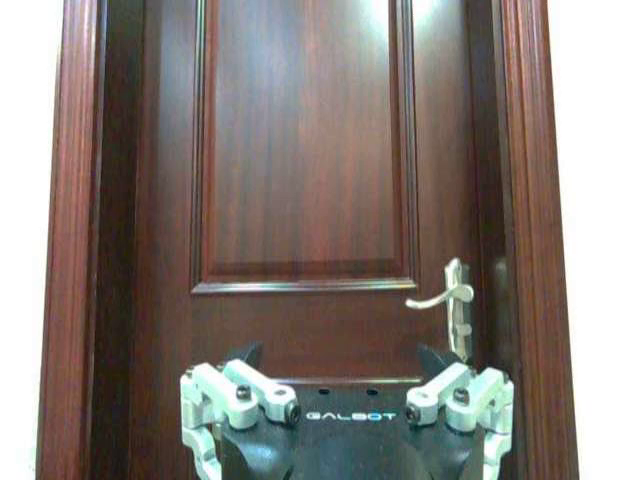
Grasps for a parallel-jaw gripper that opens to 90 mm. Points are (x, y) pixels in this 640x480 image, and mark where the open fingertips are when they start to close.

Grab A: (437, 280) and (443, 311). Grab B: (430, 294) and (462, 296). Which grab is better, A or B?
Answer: A

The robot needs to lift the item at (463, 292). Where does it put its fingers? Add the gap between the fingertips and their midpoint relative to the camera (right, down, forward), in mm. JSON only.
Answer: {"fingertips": [[434, 286], [437, 310]], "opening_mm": 34, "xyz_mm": [202, 76, 594]}

